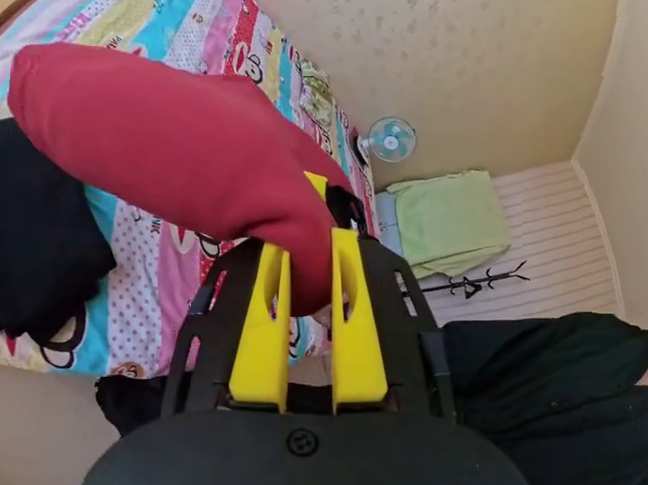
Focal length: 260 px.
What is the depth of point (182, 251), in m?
0.49
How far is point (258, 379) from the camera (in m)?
0.06
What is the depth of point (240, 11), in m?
0.82
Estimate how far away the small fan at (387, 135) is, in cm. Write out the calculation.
Physical span ≈ 28.6 cm
Opposite edges: (387, 117), (387, 162)
Span in pixels = 162 - 117 = 45 px
Depth = focal length * physical span / span in pixels = 260 * 28.6 / 45 = 165.2 cm
